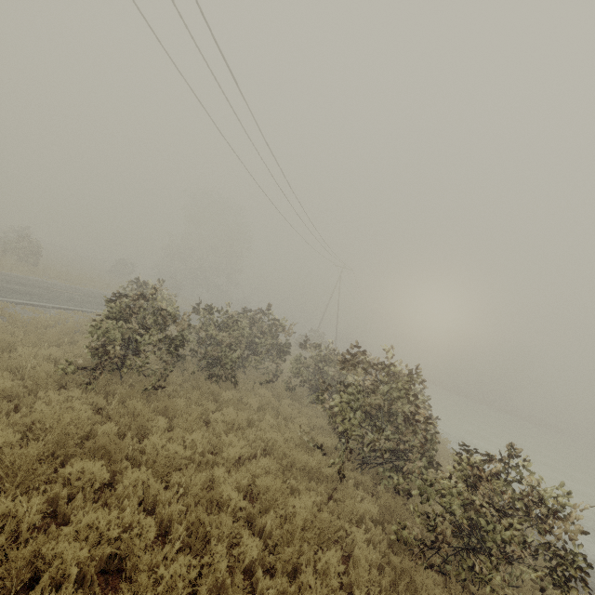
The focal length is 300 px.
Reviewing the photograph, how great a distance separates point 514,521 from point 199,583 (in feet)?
16.7

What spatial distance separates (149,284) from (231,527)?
1093cm

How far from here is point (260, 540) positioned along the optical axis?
4.82 metres

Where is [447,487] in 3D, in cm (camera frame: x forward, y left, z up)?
(566, -285, -361)

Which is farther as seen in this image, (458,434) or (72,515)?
(458,434)

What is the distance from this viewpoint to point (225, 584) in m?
4.10

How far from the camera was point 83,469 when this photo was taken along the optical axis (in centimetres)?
503

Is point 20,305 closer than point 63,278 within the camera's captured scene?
Yes

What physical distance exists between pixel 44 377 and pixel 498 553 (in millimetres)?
9912

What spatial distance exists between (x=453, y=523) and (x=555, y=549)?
5.01ft

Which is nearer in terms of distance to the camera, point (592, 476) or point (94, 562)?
point (94, 562)

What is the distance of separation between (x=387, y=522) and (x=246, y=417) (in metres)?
4.39

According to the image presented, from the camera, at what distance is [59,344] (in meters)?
10.7

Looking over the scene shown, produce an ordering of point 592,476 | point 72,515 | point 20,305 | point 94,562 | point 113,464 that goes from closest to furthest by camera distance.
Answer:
point 94,562, point 72,515, point 113,464, point 20,305, point 592,476

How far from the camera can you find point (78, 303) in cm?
1680

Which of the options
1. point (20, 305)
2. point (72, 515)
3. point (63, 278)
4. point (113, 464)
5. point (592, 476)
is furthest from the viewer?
point (592, 476)

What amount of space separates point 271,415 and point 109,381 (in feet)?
16.5

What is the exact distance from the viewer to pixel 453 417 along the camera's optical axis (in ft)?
95.0

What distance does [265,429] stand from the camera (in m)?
9.34

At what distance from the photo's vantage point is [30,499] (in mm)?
4449

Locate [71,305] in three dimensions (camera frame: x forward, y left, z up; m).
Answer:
(15.90, 12.10, -0.42)
